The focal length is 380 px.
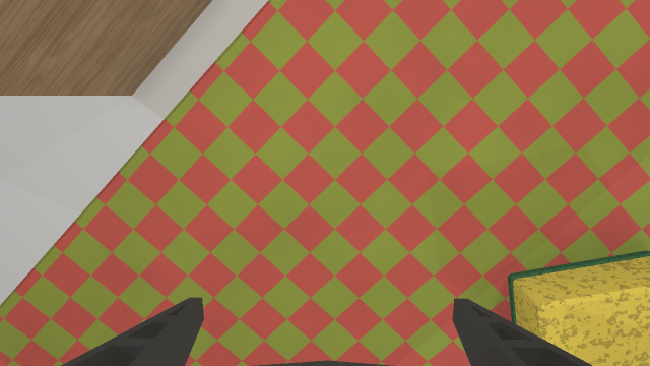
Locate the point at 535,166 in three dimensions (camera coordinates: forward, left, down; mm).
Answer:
(218, -122, -10)

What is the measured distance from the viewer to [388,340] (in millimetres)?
245

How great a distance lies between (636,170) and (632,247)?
1.90 inches

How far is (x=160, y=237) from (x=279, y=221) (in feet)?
0.243

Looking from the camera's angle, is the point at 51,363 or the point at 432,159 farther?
the point at 51,363

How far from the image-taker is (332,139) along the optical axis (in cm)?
21.6

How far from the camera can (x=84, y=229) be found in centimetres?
23.0

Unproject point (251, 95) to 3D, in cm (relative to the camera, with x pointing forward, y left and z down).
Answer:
(21.1, 4.1, -4.9)

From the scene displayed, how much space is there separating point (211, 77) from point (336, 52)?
0.070 meters

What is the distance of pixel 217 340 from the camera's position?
0.246 metres

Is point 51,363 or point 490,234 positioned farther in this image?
point 51,363

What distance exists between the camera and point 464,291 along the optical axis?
236 mm

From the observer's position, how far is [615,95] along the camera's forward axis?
0.684 ft

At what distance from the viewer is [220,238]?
0.230 metres

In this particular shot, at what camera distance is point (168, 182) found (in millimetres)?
223

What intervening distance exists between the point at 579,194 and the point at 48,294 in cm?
33.3

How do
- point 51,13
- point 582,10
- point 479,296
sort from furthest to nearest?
1. point 51,13
2. point 479,296
3. point 582,10
